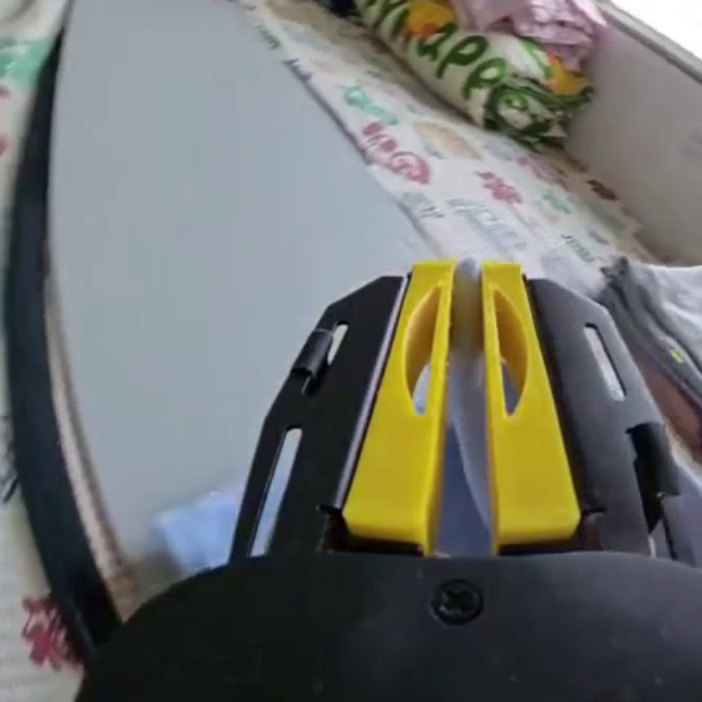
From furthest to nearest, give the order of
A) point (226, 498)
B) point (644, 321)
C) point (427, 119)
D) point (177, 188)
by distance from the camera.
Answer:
point (427, 119) > point (644, 321) > point (177, 188) > point (226, 498)

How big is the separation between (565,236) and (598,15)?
134.2 cm

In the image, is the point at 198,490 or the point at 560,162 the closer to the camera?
the point at 198,490

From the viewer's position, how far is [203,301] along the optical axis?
2.040 ft

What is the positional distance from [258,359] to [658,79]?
7.656 ft

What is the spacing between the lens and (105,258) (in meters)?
0.592

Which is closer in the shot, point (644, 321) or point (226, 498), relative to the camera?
point (226, 498)

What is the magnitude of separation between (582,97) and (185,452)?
2.410 metres

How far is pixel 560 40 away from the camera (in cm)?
160.0

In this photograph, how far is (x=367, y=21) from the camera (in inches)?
77.91

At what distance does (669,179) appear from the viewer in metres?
1.706

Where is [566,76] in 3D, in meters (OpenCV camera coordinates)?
(1.034, -1.355, 1.735)

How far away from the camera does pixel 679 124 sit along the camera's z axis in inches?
62.01

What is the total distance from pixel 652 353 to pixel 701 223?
50.50 inches

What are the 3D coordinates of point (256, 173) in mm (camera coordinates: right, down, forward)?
(-199, -340, 841)

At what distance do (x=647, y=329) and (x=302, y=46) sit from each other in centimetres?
158.4

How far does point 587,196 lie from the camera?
182.1 cm

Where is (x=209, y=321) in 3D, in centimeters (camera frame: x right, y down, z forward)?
(-19.4, -3.4, 60.7)

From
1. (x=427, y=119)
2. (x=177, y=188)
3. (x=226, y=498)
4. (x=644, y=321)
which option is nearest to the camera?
(x=226, y=498)

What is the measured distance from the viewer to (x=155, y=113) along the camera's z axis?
0.825m

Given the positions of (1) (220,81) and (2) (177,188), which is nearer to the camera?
(2) (177,188)

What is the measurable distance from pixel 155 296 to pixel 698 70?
2455 millimetres

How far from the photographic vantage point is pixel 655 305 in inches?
38.77
